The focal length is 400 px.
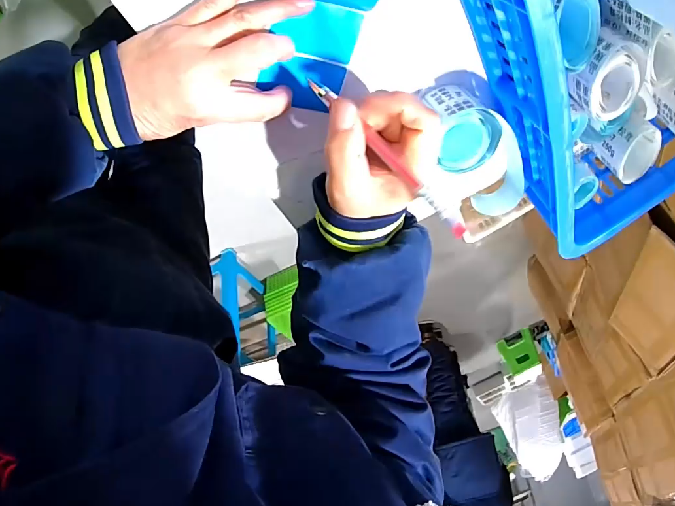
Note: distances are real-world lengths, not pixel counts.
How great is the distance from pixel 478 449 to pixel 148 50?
181.8 centimetres

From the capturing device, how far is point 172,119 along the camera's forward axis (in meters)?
0.208

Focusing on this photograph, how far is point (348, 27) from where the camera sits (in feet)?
0.795

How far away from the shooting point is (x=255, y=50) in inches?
7.81

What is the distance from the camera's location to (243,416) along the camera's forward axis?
21.3 cm

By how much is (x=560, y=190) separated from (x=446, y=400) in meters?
1.648

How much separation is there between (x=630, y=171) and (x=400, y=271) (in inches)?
10.14

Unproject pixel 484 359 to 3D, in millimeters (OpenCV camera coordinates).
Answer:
(1063, 764, 2682)

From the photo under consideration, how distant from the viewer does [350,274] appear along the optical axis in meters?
0.285

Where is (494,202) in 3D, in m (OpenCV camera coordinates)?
(0.161, -0.049, 0.387)

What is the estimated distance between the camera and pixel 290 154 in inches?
12.12

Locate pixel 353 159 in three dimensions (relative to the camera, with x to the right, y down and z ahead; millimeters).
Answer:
(10, -55, 232)

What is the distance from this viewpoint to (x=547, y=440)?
2701 millimetres

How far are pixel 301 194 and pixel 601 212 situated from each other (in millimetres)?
292

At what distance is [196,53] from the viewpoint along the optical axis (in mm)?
194

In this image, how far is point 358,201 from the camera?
0.257 metres

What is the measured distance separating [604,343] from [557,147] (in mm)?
1253
